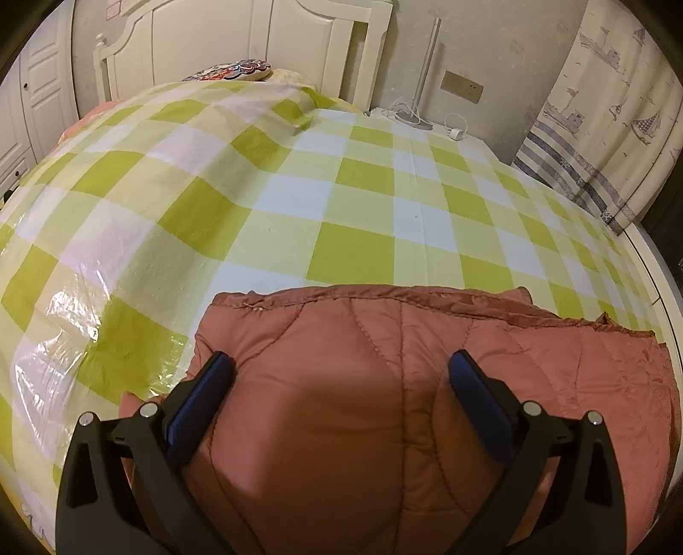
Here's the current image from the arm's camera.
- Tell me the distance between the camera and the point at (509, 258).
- Maybe 21.3 centimetres.
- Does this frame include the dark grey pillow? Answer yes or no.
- no
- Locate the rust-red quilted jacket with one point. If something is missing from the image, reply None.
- (383, 384)
